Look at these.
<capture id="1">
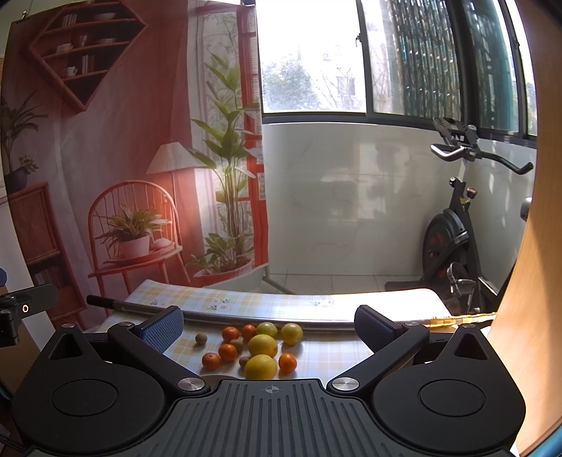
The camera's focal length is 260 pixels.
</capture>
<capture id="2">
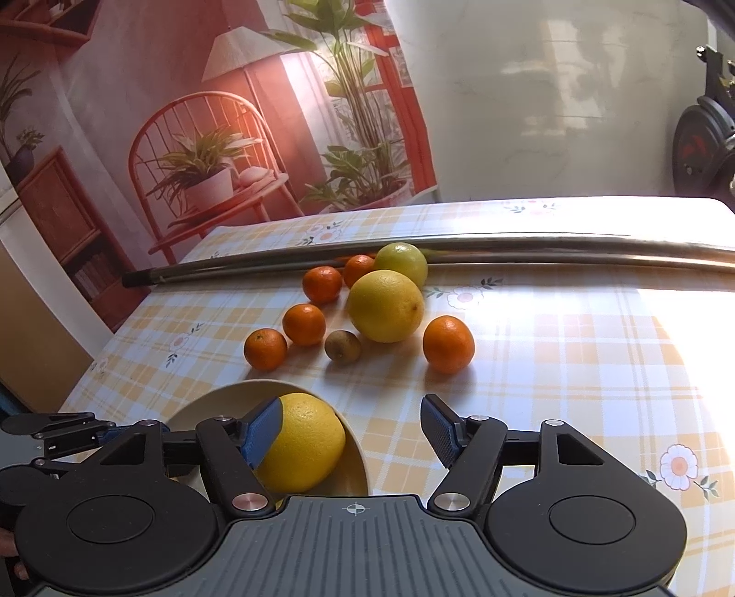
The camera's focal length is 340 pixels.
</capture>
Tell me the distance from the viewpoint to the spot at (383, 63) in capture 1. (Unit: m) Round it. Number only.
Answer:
1.3
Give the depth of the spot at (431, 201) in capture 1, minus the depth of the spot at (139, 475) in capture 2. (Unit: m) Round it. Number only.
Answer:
1.4
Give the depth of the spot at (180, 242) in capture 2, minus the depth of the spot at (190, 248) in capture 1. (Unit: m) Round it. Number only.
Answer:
-0.3
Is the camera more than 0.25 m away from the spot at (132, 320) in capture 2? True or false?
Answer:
True
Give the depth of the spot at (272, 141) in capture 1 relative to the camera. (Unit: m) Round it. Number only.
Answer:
1.4
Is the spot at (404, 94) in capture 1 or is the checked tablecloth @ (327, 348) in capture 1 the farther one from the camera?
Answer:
spot at (404, 94) in capture 1
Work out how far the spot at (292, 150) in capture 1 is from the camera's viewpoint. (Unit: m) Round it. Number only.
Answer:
1.4
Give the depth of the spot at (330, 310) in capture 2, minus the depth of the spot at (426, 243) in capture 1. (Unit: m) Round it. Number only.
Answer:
-1.0
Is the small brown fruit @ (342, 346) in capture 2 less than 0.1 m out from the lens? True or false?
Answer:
False
